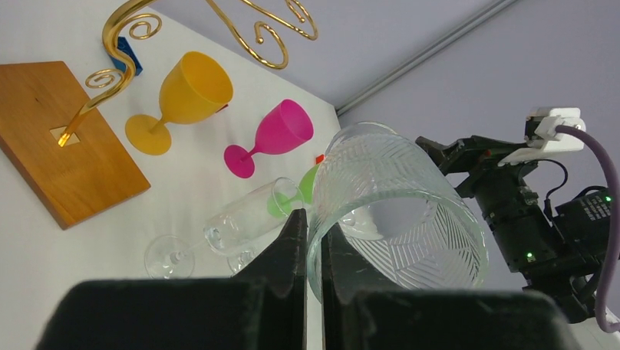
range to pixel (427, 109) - 0.986 meters
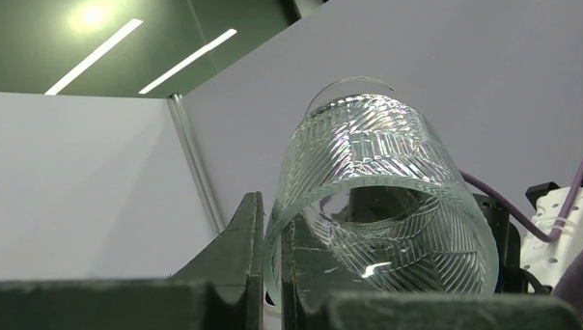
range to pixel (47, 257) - 0.710 meters
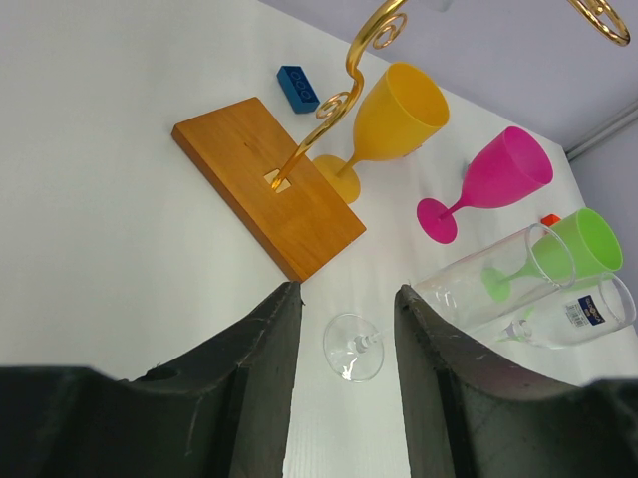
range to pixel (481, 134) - 0.808 meters
